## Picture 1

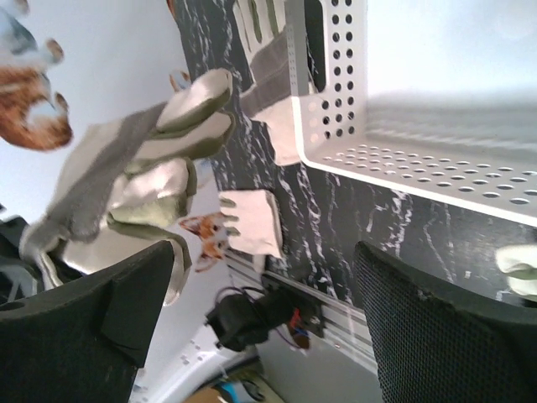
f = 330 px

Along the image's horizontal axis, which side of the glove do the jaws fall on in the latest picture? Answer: Right.
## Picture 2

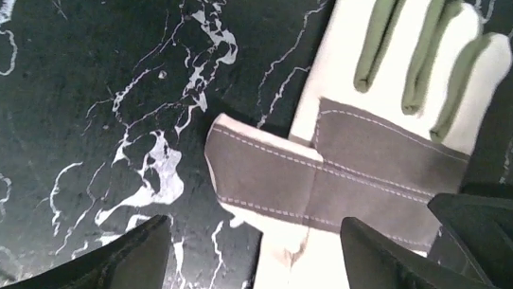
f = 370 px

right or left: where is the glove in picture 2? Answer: Right.
